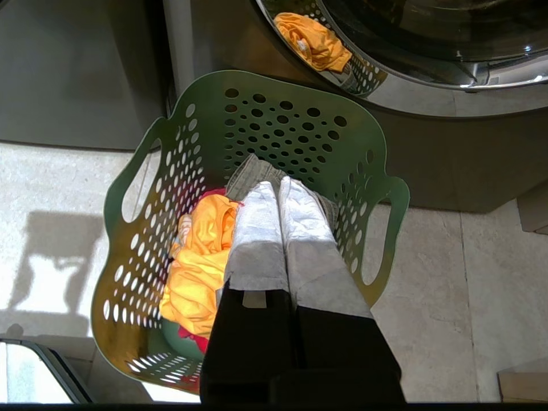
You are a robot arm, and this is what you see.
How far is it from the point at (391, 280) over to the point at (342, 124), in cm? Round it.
I'd say 35 cm.
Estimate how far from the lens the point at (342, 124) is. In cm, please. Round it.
Close to 53 cm.
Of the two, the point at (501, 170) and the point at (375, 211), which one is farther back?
It would be the point at (375, 211).
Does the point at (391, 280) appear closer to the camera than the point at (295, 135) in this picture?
No
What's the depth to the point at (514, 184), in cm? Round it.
About 67 cm from the camera.
